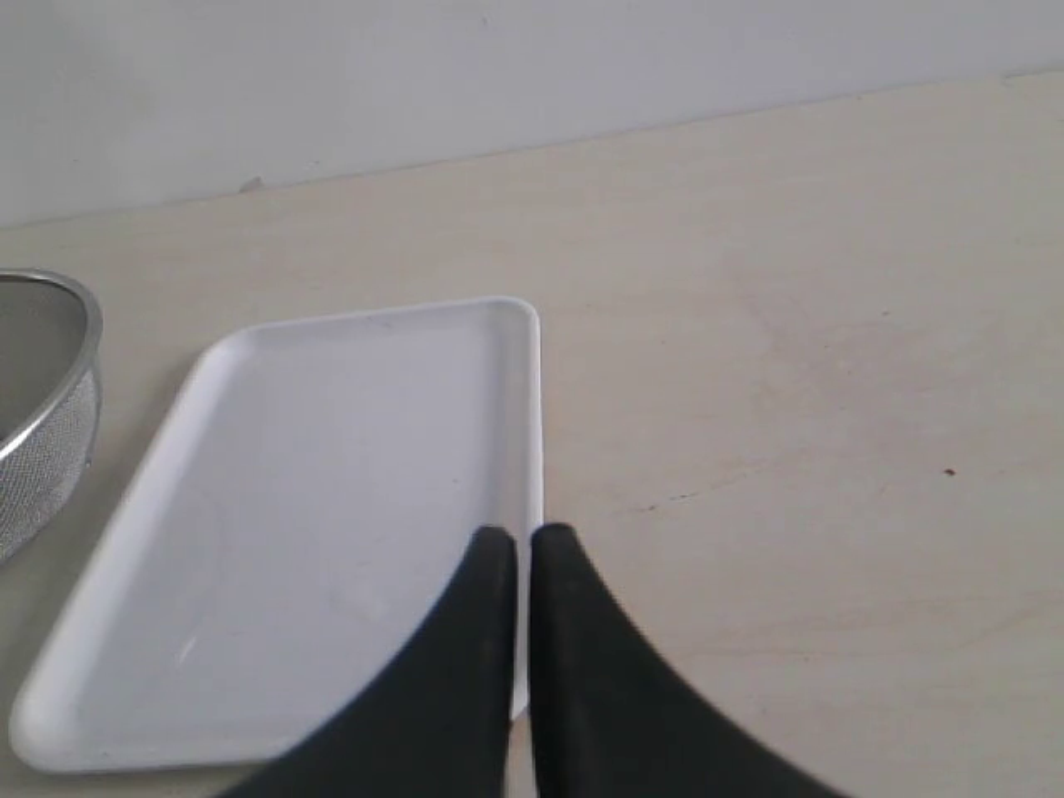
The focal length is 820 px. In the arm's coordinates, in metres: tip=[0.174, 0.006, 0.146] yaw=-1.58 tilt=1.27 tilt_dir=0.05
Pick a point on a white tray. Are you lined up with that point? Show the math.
White tray: at (318, 501)
Spot straight below the gripper: below the picture
Offset right in the picture ~ -0.128 m
Offset up in the picture ~ 0.191 m
Picture right, in the arm's axes = (cos(yaw), sin(yaw)) = (cos(-1.58), sin(-1.58)) = (-0.009, -1.000)
Picture up, in the arm's axes = (-sin(yaw), cos(yaw)) = (1.000, -0.009)
Move = offset right * picture right + offset up * picture up = -0.128 * (-0.009, -1.000) + 0.191 * (1.000, -0.009) = (0.192, 0.126) m
New position = tip + move = (0.174, 0.006) + (0.192, 0.126) = (0.366, 0.132) m
Distance to move = sqrt(0.192**2 + 0.126**2) = 0.230 m
Lined up (within 0.02 m)? 0.230 >= 0.02, so no
